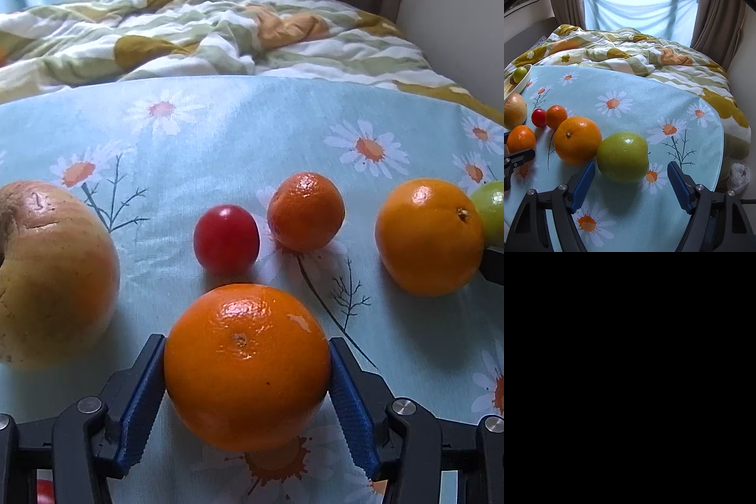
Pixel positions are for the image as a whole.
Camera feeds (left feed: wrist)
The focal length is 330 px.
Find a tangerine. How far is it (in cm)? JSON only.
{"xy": [306, 213], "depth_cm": 14.0}
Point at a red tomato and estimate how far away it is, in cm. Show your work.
Location: (227, 239)
Endpoints: (193, 246), (260, 240)
Apparent size = sqrt((260 - 193)^2 + (246 - 240)^2) = 67 px
Physical size: about 2.8 cm
Depth = focal length * physical size / apparent size = 330 * 2.8 / 67 = 13.8 cm
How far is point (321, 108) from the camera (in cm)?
22.4
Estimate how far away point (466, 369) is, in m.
0.137
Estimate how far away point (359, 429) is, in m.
0.073
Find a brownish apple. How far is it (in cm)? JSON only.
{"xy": [34, 274], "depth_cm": 8.2}
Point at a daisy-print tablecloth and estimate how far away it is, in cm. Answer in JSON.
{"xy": [251, 135], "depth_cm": 20.1}
